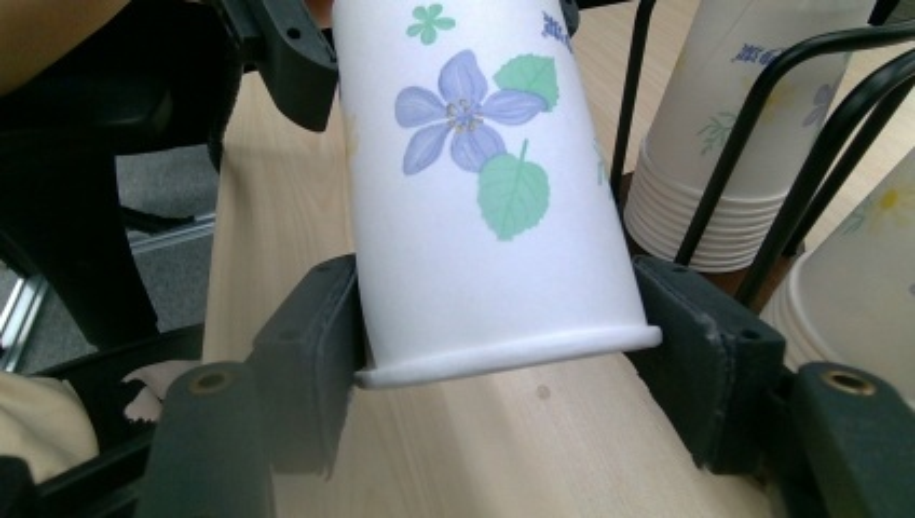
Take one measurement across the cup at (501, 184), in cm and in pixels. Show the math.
Actual span ≈ 3.9 cm
Endpoints: (353, 194), (603, 178)
Span in the image = √((603 − 353)² + (194 − 178)²) = 251 px
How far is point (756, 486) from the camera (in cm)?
17.4
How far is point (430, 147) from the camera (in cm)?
6.7
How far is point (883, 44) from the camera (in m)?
0.145
